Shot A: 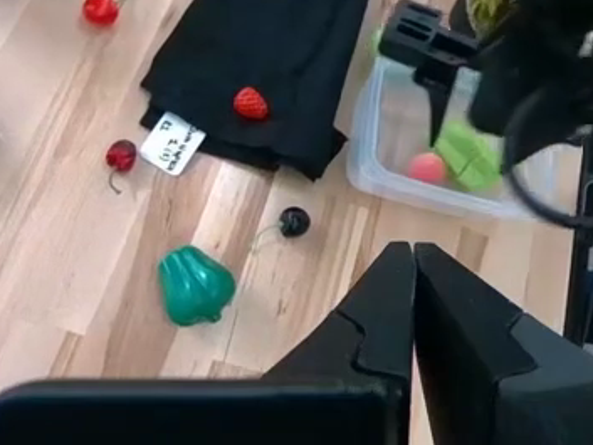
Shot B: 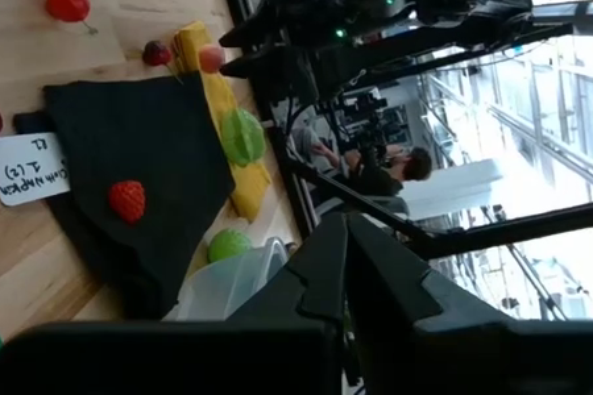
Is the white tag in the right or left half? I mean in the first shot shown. Left
